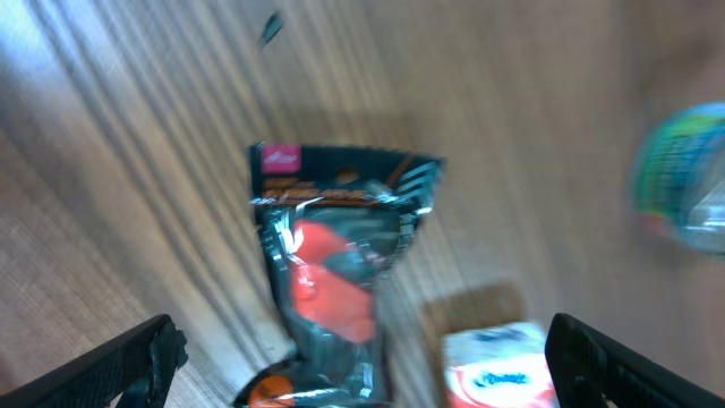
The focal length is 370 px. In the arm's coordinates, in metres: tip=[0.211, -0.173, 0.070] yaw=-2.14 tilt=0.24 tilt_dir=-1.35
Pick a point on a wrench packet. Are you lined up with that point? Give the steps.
Wrench packet: at (343, 198)
Where the gripper would land: (334, 241)
Error right in the image ≈ 0.004 m
Error up in the image ≈ 0.018 m
Image right, in the arm's axes = (cos(yaw), sin(yaw)) = (cos(-2.14), sin(-2.14)) = (-0.539, -0.842)
Image up, in the arm's axes = (-sin(yaw), cos(yaw)) = (0.842, -0.539)
Move = error right * image right + error up * image up = 0.004 * (-0.539, -0.842) + 0.018 * (0.842, -0.539) = (0.013, -0.013) m
New position = tip + move = (0.211, -0.173) + (0.013, -0.013) = (0.224, -0.186) m
Distance to move = sqrt(0.013^2 + (-0.013)^2) = 0.018 m
Lined up (within 0.02 m)? 0.018 < 0.02, so yes
